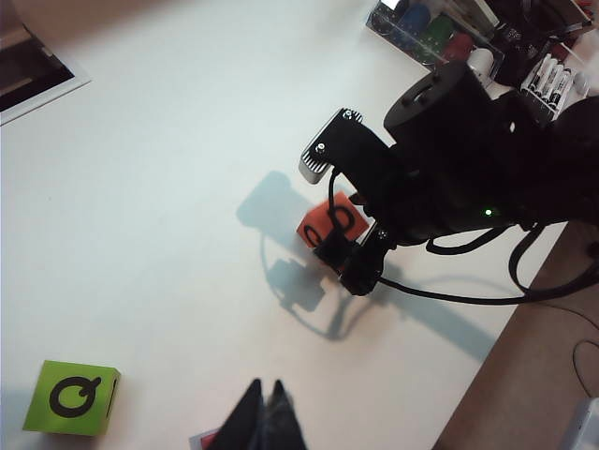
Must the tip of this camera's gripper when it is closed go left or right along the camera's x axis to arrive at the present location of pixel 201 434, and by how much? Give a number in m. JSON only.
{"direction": "left", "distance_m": 0.086}

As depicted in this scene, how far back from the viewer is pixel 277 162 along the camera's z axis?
20.53 inches

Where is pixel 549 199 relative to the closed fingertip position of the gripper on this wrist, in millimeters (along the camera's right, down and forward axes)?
(147, -53, 147)

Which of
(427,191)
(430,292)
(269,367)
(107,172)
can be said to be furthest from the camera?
(430,292)

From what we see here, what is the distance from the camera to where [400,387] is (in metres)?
0.454

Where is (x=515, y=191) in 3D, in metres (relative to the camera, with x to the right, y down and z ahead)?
(0.125, -0.021, 0.258)

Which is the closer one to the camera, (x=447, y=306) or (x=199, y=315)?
(x=199, y=315)

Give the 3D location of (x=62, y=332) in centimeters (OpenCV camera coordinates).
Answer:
(-22.0, 9.5, 38.3)

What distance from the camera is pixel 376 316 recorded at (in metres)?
0.479

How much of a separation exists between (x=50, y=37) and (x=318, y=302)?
0.436 meters

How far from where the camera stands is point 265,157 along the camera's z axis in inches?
20.45

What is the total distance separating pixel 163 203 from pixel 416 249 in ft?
0.998

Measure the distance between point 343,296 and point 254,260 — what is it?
0.353 ft

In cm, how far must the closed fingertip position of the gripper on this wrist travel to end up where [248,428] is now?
1.5

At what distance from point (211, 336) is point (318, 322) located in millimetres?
114

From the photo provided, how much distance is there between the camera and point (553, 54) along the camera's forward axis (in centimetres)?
73.6

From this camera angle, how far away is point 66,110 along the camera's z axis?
46.8 cm

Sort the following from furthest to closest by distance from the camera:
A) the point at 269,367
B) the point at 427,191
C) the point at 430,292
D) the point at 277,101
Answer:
the point at 277,101 > the point at 430,292 > the point at 269,367 > the point at 427,191

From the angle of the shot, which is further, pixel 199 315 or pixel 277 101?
pixel 277 101

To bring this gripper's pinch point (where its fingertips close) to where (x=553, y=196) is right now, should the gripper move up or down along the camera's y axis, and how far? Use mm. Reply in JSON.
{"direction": "up", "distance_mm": 55}

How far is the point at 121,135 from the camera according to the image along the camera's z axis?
0.475 m

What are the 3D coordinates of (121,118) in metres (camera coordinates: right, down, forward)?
(-0.210, -0.121, 0.483)

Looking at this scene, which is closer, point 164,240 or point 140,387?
point 140,387

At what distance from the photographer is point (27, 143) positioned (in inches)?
17.33

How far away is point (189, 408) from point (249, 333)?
0.086 m

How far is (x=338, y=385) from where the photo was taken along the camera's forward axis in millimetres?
436

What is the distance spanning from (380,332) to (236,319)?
0.526ft
